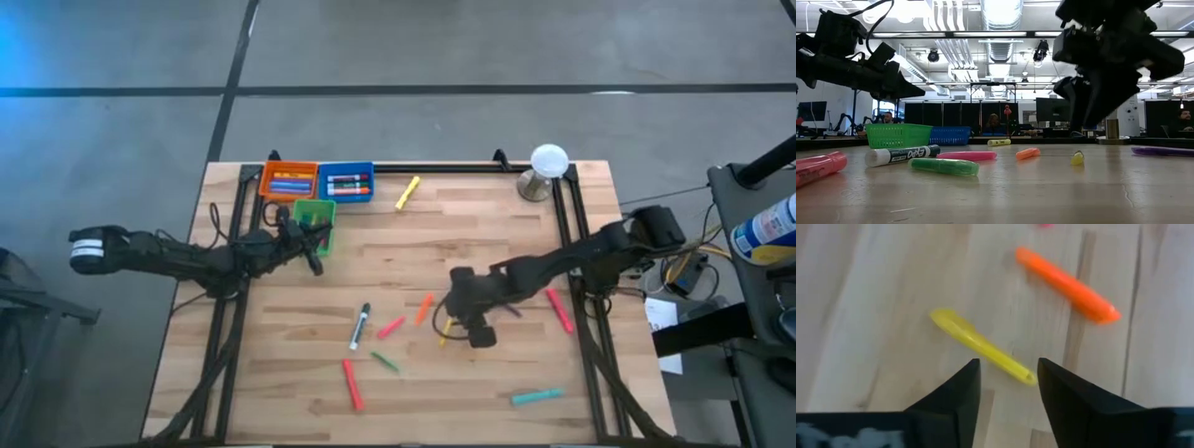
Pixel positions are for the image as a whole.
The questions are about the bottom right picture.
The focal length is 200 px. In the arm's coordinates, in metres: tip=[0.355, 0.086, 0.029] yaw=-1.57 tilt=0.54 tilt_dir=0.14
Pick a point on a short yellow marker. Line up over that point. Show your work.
Short yellow marker: at (982, 351)
Going straight down, the gripper lands at: (1012, 369)
Error right in the picture ≈ -0.021 m
Error up in the picture ≈ 0.012 m
Picture right, in the arm's axes = (cos(yaw), sin(yaw)) = (cos(-1.57), sin(-1.57)) = (0.001, -1.000)
Picture up, in the arm's axes = (-sin(yaw), cos(yaw)) = (1.000, 0.001)
Move = error right × picture right + error up × picture up = -0.021 × (0.001, -1.000) + 0.012 × (1.000, 0.001) = (0.012, 0.021) m
Target = tip + move = (0.355, 0.086) + (0.012, 0.021) = (0.367, 0.107) m
Length of the move = √(0.012² + 0.021²) = 0.024 m
Lined up before moving (within 0.02 m)? 0.024 ≥ 0.02, so no
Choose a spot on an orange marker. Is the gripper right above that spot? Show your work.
Orange marker: at (1066, 284)
Going straight down, the gripper lands at: (1012, 369)
Error right in the picture ≈ 0.038 m
Error up in the picture ≈ 0.058 m
Picture right, in the arm's axes = (cos(yaw), sin(yaw)) = (cos(-1.57), sin(-1.57)) = (0.001, -1.000)
Picture up, in the arm's axes = (-sin(yaw), cos(yaw)) = (1.000, 0.001)
Move = error right × picture right + error up × picture up = 0.038 × (0.001, -1.000) + 0.058 × (1.000, 0.001) = (0.058, -0.038) m
Target = tip + move = (0.355, 0.086) + (0.058, -0.038) = (0.413, 0.048) m
Length of the move = √(0.058² + (-0.038)²) = 0.069 m
Lined up (within 0.02 m)? 0.069 ≥ 0.02, so no
